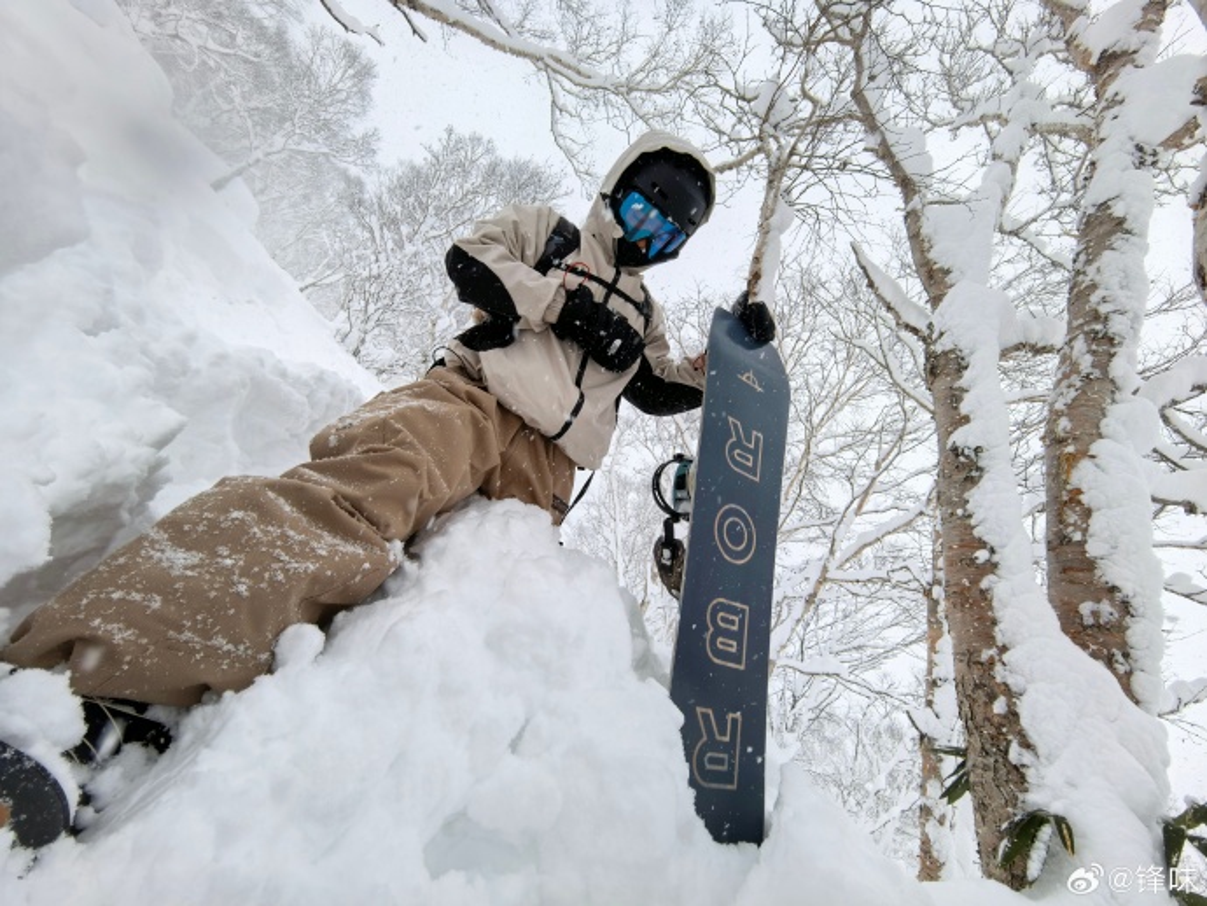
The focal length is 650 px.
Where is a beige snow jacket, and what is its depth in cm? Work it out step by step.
Location: (539, 303)
Edge pixels: (550, 209), (595, 467)
Apparent span = sqrt((595 - 550)**2 + (467 - 209)**2) = 262 px
Physical span ~ 67.2 cm
Depth = focal length * physical span / apparent span = 650 * 67.2 / 262 = 166.7 cm
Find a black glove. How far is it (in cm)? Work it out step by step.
Location: (599, 331)
Edge pixels: (564, 305), (635, 361)
Apparent span = sqrt((635 - 564)**2 + (361 - 305)**2) = 90 px
Physical span ~ 23.1 cm
Depth = focal length * physical span / apparent span = 650 * 23.1 / 90 = 166.8 cm
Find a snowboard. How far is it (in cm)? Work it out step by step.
Location: (733, 583)
Edge pixels: (718, 840), (733, 315)
Apparent span = sqrt((733 - 718)**2 + (840 - 315)**2) = 525 px
Physical span ~ 121.2 cm
Depth = focal length * physical span / apparent span = 650 * 121.2 / 525 = 150.1 cm
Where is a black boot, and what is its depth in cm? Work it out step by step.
Location: (118, 730)
Edge pixels: (69, 752), (170, 730)
Apparent span = sqrt((170 - 69)**2 + (752 - 730)**2) = 103 px
Physical span ~ 16.0 cm
Depth = focal length * physical span / apparent span = 650 * 16.0 / 103 = 101.0 cm
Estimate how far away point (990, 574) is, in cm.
155.0
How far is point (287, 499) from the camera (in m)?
1.181
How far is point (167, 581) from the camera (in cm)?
102.1
